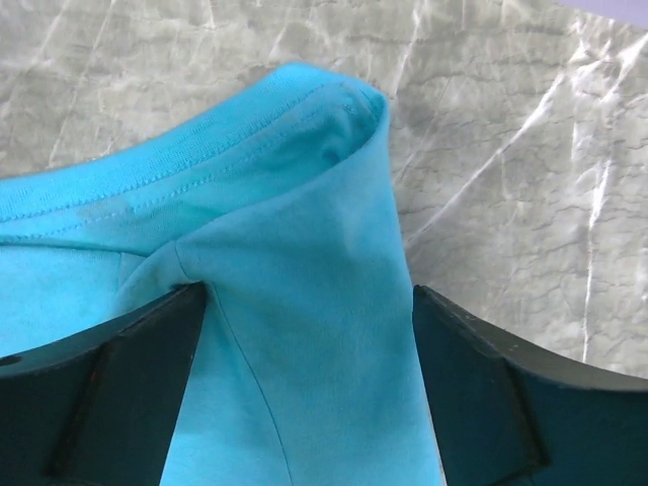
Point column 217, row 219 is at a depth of 14.0 cm.
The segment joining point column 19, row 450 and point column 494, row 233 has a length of 17.0 cm.
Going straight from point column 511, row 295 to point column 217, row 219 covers 13.4 cm.
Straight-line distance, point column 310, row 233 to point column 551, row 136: 11.5 cm.
